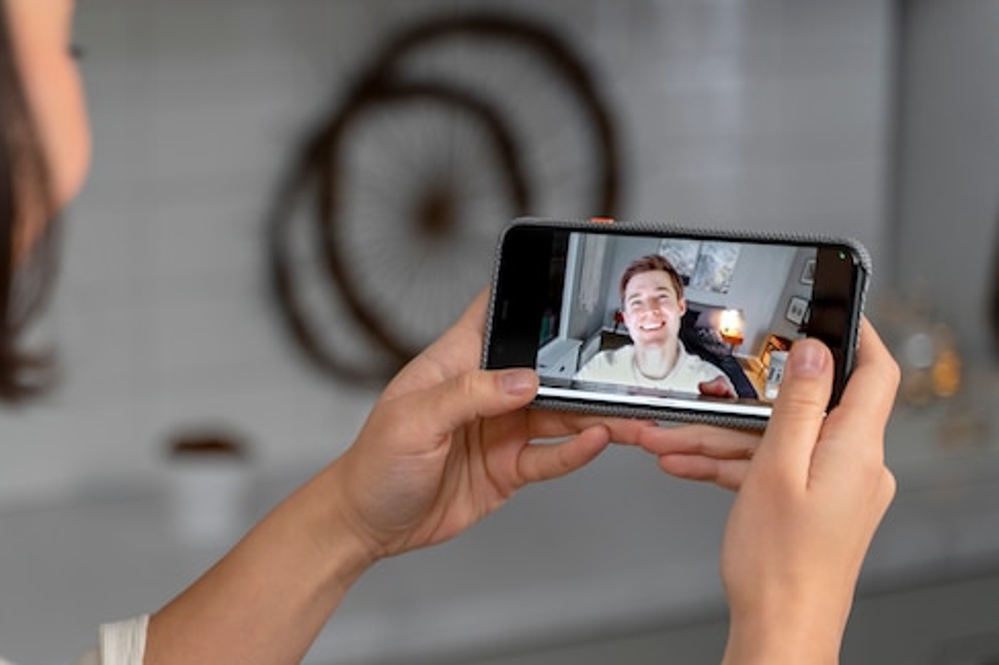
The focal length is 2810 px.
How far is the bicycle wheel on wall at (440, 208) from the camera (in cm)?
198.7
